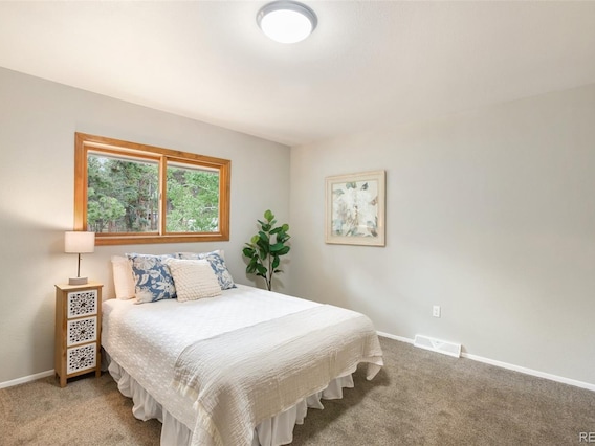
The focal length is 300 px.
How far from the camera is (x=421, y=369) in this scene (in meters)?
2.66

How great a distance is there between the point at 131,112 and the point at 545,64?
358cm

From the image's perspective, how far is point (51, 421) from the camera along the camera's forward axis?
2.00 m

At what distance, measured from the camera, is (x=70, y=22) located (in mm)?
1864

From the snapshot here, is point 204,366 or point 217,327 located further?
point 217,327

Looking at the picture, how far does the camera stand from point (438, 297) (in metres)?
3.12

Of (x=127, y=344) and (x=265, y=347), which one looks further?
(x=127, y=344)

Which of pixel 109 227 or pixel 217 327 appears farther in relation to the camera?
pixel 109 227

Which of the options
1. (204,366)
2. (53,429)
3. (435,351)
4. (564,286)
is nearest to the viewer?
(204,366)

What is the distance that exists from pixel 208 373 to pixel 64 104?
2641 mm

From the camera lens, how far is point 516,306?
8.67 ft

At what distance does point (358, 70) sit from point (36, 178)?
9.02 feet

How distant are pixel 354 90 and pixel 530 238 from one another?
2052 mm

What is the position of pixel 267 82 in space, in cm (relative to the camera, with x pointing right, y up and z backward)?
(-24, 117, -251)

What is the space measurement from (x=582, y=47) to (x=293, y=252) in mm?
3639

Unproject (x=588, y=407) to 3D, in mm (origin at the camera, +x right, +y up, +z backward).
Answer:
(2097, -1333, -2053)

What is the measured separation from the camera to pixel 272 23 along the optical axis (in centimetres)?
169

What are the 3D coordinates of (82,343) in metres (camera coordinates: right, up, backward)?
(-1.73, -0.98, -2.51)

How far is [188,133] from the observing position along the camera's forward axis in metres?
3.48

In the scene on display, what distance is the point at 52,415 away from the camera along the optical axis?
2.07 metres

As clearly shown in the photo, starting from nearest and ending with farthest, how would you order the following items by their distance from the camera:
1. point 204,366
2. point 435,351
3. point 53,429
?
1. point 204,366
2. point 53,429
3. point 435,351

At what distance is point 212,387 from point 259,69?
215cm

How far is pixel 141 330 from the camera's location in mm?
2116
